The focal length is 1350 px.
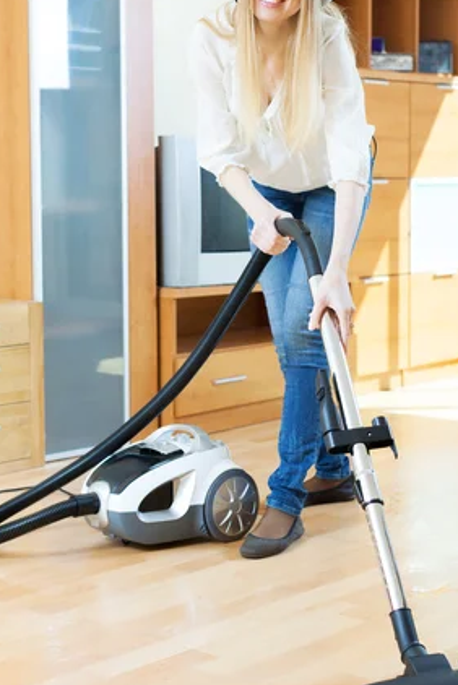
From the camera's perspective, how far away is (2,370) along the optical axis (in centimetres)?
378

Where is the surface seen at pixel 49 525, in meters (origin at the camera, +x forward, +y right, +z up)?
(3.10, -0.41, -0.42)

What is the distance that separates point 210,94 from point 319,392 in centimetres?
79

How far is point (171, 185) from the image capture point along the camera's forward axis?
4268mm

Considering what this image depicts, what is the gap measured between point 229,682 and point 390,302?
3.37 metres

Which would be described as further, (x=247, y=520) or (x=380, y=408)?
(x=380, y=408)

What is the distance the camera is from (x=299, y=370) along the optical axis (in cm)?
298

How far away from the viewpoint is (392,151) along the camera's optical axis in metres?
5.34

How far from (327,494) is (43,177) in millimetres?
1285

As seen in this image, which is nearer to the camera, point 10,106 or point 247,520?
point 247,520

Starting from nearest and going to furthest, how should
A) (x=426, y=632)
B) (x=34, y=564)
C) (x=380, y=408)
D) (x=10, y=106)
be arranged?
1. (x=426, y=632)
2. (x=34, y=564)
3. (x=10, y=106)
4. (x=380, y=408)

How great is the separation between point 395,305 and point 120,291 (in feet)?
5.25

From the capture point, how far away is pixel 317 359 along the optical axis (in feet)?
9.77

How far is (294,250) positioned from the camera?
2.99 metres

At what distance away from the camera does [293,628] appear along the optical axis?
2.42m

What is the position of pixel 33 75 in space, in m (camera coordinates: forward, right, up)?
(3.85, -0.56, 0.77)

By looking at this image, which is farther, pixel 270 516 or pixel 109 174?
pixel 109 174

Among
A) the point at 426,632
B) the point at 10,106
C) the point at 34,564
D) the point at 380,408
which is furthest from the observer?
the point at 380,408

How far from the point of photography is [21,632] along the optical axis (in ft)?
7.88

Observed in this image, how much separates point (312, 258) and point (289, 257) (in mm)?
709

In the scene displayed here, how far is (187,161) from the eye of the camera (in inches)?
168

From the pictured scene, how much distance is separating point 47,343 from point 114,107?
0.75m

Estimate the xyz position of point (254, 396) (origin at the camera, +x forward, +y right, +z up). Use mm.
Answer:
(4574, 85, -184)
